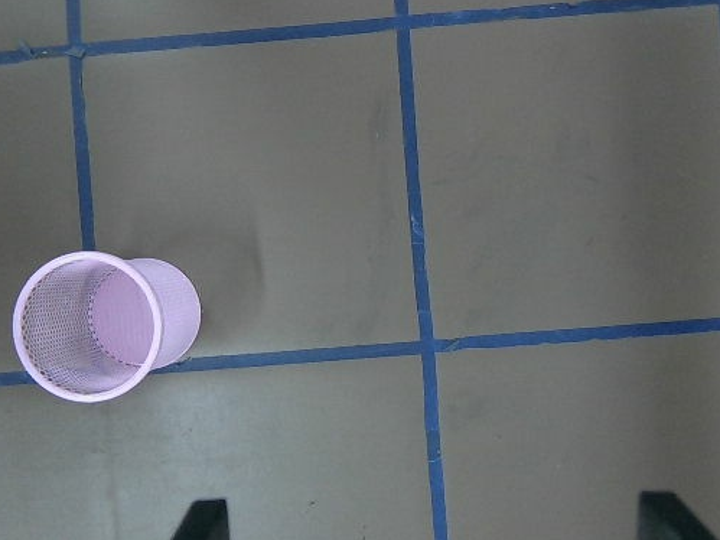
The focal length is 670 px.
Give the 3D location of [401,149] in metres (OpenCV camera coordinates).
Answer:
(0.031, -0.089, 0.496)

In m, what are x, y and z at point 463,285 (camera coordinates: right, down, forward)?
(0.077, 0.011, 0.495)

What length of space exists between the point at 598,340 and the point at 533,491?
0.122m

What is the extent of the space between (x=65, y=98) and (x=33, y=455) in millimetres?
268

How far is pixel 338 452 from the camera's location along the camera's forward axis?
19.73 inches

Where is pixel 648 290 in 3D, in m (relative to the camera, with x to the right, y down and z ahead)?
(0.213, 0.015, 0.489)

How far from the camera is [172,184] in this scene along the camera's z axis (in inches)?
19.83

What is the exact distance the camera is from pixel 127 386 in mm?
402

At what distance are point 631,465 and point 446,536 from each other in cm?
14.7

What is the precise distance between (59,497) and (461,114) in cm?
41.5

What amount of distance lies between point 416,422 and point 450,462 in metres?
0.040

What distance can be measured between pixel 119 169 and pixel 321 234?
0.158m

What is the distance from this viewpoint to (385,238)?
0.497 metres

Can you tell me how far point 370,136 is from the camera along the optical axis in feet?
1.629

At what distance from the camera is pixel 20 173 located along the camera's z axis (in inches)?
20.02

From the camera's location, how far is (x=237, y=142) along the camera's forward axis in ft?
1.644

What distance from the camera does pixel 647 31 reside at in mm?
486

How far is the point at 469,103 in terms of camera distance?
49.3 cm
